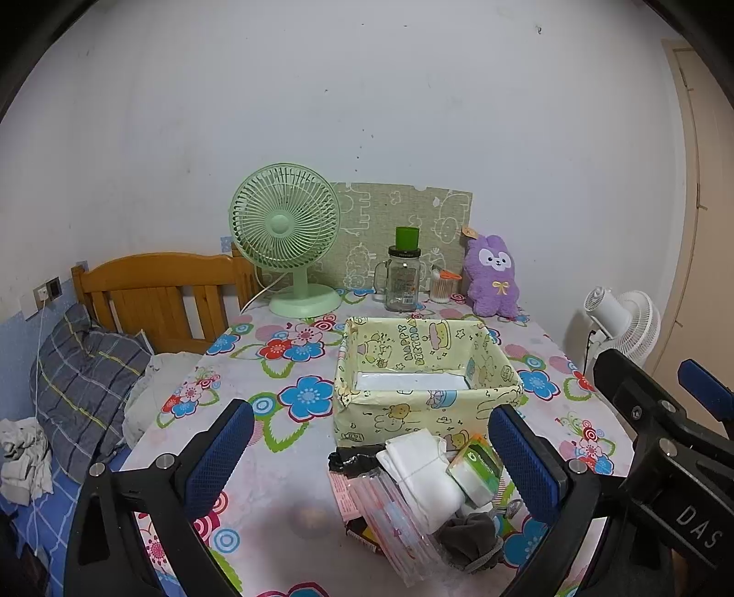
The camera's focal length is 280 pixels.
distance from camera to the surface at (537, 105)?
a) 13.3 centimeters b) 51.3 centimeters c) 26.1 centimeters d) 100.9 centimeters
b
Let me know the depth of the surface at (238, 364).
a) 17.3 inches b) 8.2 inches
a
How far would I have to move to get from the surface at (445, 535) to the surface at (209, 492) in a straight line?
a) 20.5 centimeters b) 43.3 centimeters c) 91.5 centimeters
a
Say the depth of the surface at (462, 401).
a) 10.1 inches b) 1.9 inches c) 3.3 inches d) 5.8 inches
a
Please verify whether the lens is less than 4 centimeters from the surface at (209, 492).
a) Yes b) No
b
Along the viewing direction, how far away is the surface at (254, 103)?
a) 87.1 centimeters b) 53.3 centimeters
b
